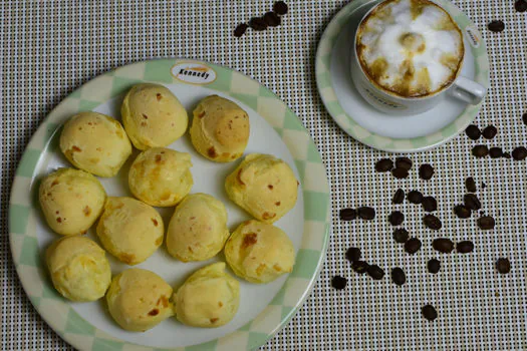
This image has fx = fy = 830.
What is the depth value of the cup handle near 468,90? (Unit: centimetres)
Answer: The depth is 55.2 centimetres.
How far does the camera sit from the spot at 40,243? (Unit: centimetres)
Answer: 56.8 centimetres or so.
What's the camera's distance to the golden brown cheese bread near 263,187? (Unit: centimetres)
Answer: Estimated at 55.4 centimetres.
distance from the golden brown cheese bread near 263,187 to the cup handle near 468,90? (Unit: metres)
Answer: That's roughly 0.151 metres.
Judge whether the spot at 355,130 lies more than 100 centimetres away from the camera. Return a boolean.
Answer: False
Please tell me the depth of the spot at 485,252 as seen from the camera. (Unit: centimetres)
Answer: The depth is 59.9 centimetres.
